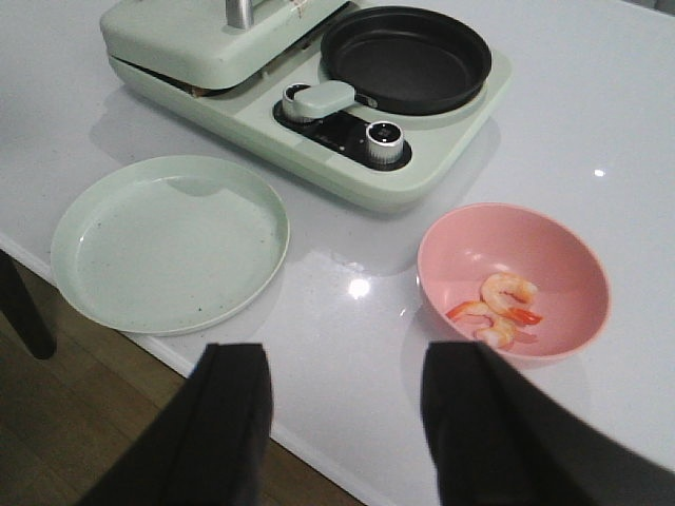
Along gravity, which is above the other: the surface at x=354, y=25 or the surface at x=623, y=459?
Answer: It's the surface at x=623, y=459.
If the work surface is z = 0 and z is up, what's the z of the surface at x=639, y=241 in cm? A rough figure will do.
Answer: It's 0 cm up.
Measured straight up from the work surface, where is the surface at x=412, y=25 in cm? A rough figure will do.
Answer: Its height is 7 cm.
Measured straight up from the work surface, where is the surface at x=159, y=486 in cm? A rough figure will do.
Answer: It's 27 cm up.
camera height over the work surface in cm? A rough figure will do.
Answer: The camera is at 35 cm.
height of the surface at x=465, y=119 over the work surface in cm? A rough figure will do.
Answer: It's 6 cm up.
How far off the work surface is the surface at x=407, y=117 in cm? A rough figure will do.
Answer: Its height is 6 cm.
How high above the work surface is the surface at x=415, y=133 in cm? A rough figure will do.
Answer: Its height is 6 cm.
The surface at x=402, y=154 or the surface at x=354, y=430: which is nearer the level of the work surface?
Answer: The surface at x=354, y=430 is lower.
